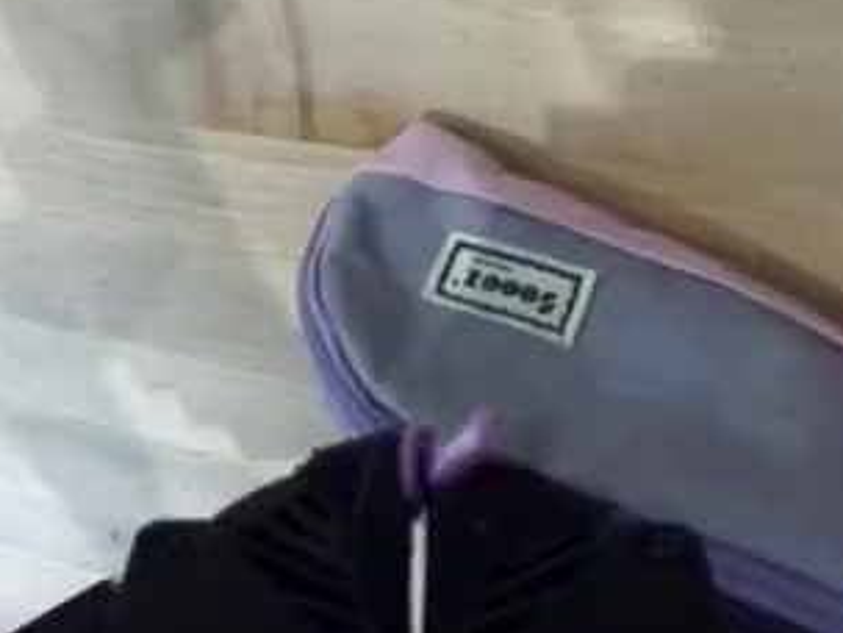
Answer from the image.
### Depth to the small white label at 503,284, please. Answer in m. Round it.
0.25m.

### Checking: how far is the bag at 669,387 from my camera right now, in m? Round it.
0.23m.

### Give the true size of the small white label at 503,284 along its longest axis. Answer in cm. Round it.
4cm.

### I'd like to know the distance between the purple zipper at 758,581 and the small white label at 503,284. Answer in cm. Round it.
9cm.

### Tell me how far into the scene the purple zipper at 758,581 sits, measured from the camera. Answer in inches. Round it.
9in.

